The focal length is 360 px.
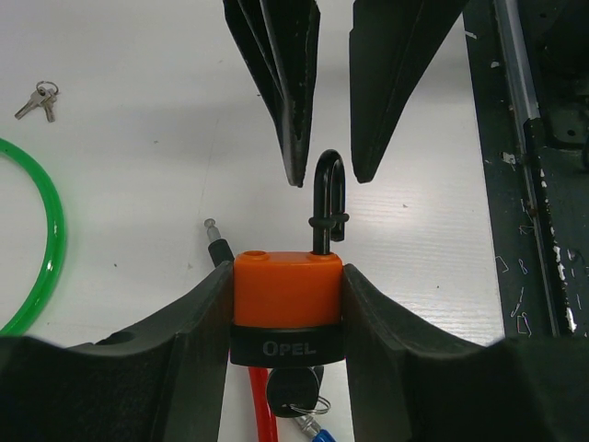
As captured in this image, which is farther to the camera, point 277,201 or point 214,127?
point 214,127

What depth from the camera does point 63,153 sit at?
0.333 meters

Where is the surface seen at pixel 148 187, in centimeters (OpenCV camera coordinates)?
(-13.1, -3.4, 31.4)

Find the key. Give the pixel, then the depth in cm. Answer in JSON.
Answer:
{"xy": [293, 394], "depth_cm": 14.4}

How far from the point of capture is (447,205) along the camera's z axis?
0.292 meters

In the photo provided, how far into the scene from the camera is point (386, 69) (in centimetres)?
11.9

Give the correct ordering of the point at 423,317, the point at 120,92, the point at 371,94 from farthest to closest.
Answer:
the point at 120,92
the point at 423,317
the point at 371,94

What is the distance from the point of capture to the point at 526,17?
35.4 centimetres

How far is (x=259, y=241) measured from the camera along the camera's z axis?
288 millimetres

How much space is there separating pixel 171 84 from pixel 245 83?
7.5cm

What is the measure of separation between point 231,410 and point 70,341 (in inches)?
5.30

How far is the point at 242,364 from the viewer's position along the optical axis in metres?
0.134

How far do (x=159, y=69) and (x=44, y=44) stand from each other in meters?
0.145

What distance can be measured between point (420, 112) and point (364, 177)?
0.216 metres

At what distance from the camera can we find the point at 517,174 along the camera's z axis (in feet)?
1.035

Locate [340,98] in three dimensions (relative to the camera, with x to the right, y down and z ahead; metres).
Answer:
(0.041, -0.122, 0.339)

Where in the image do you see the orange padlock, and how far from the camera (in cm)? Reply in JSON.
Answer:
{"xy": [287, 293], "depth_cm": 13.1}

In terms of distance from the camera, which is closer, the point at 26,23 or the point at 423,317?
the point at 423,317

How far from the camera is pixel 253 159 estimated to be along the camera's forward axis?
1.043 feet
